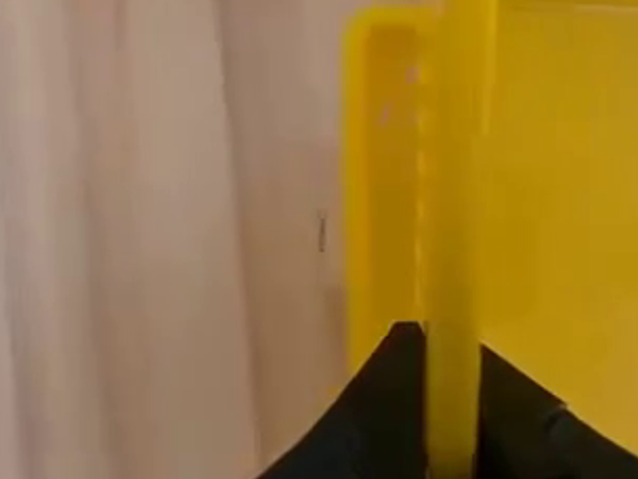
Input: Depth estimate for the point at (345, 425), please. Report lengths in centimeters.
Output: Around 7.0 centimeters.
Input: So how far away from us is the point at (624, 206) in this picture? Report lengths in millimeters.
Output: Around 173 millimeters.
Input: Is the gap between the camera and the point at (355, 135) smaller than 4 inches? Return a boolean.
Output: False
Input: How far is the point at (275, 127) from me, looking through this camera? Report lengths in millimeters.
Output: Around 198 millimeters.
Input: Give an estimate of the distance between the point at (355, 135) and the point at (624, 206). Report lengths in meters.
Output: Around 0.081 meters.
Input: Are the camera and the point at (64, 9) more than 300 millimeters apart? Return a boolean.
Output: False
